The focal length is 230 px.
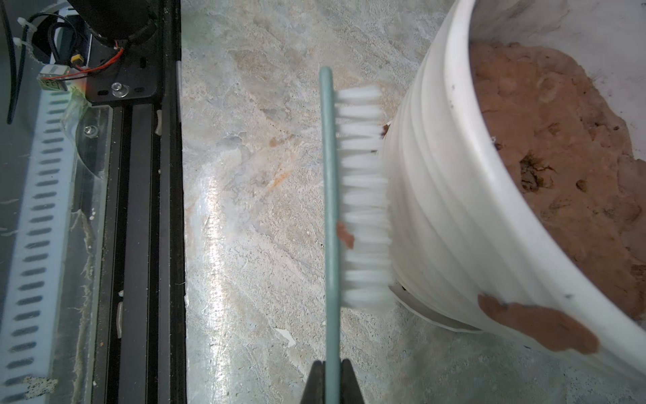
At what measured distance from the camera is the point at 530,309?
73 mm

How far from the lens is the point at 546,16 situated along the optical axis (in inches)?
4.91

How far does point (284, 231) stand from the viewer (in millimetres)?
223

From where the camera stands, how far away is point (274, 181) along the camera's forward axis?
229mm

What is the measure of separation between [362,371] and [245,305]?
123 mm

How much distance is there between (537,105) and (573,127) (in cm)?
2.2

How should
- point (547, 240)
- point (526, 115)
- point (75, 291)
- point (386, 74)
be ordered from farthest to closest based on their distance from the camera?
1. point (386, 74)
2. point (75, 291)
3. point (526, 115)
4. point (547, 240)

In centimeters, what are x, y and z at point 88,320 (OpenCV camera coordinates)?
(-20.4, 9.6, 19.4)

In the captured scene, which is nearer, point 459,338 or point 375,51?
point 459,338

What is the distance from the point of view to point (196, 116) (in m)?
0.24

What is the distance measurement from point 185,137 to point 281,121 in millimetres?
98

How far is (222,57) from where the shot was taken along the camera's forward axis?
0.26 m

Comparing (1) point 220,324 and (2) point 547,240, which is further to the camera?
(1) point 220,324

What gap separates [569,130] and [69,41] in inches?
17.63

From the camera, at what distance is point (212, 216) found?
0.22m

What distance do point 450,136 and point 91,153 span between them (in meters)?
0.31

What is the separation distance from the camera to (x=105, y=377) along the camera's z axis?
7.37 inches

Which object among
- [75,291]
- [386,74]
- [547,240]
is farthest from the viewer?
[386,74]

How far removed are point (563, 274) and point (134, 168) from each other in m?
0.30

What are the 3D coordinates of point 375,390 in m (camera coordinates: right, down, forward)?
(0.046, 0.167, 0.212)

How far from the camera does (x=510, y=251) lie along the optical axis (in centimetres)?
6.9

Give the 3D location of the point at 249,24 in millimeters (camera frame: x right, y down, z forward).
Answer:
(-92, -195, 268)
